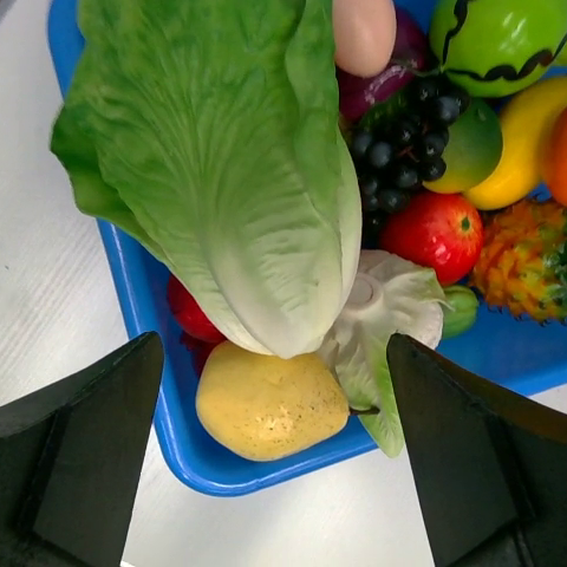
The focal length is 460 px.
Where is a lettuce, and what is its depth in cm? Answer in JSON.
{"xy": [196, 138], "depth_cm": 17.6}
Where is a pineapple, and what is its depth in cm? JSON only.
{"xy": [554, 262], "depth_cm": 33.5}
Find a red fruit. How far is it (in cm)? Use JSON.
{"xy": [436, 233], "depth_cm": 34.1}
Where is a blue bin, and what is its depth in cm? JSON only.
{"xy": [527, 357], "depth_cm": 34.7}
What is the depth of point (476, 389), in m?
0.097
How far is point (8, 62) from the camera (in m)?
0.334
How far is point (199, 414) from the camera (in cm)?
26.9
